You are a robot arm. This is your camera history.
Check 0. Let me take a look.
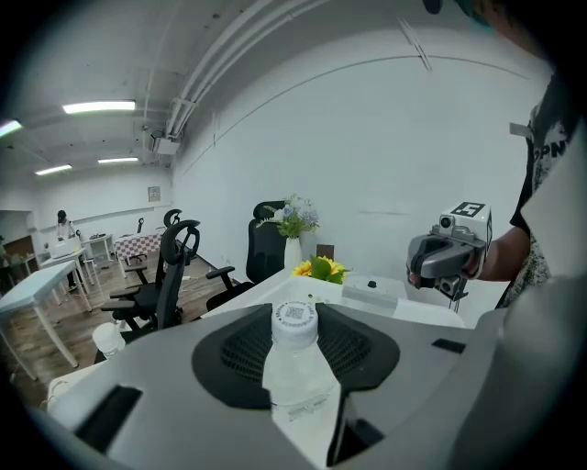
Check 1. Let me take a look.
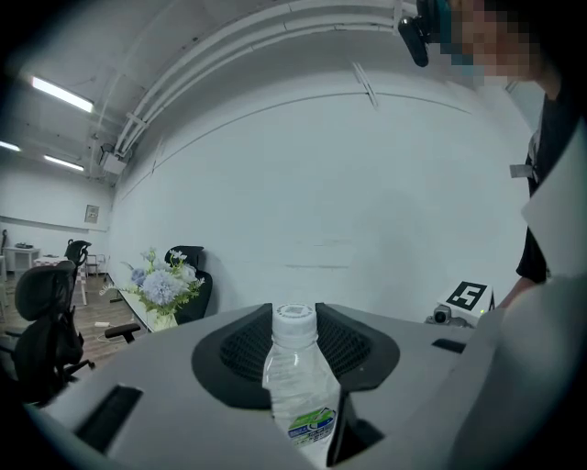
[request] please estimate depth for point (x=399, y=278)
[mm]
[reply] 510 mm
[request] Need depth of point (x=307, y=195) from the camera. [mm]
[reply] 664 mm
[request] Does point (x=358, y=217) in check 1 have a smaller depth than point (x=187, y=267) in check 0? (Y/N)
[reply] Y
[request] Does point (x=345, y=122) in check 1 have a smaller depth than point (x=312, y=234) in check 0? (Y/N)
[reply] Y
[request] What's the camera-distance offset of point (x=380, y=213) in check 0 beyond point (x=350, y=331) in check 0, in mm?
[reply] 675 mm
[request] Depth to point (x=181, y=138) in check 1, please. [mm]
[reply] 1147 mm
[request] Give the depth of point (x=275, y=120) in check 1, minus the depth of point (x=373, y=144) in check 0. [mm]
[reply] 107 mm
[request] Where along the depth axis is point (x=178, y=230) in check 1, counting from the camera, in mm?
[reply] 945 mm
